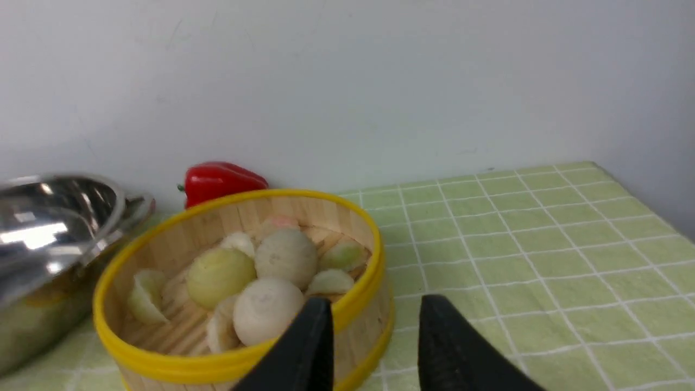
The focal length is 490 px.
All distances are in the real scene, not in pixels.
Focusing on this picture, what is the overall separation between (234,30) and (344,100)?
136 millimetres

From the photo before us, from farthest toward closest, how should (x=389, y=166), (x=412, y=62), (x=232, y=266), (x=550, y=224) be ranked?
1. (x=389, y=166)
2. (x=412, y=62)
3. (x=550, y=224)
4. (x=232, y=266)

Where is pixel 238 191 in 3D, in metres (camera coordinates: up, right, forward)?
(0.013, -0.130, 0.535)

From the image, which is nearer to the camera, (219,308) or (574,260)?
(219,308)

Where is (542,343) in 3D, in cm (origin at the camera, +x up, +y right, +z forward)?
(-10.0, 13.2, 35.5)

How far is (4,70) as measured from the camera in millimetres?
517

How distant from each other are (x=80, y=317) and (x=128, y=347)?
174 mm

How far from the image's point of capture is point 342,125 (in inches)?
22.43

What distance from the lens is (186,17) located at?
0.502 metres

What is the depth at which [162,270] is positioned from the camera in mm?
445

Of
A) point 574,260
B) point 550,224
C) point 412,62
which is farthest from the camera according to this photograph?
point 412,62

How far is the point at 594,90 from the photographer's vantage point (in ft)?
1.857

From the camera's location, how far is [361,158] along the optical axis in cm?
59.2

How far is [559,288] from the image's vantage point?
0.403 metres

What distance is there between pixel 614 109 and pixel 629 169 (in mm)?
88

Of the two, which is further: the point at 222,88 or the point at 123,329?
the point at 222,88

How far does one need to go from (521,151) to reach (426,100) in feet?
0.450

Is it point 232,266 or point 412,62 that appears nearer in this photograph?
point 232,266

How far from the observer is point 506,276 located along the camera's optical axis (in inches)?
16.80

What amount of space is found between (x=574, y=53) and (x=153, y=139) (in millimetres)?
480

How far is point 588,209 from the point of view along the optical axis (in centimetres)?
50.5

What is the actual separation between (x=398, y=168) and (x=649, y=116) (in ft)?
0.988

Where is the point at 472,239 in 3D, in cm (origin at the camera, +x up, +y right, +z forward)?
(-3.5, 11.2, 48.3)
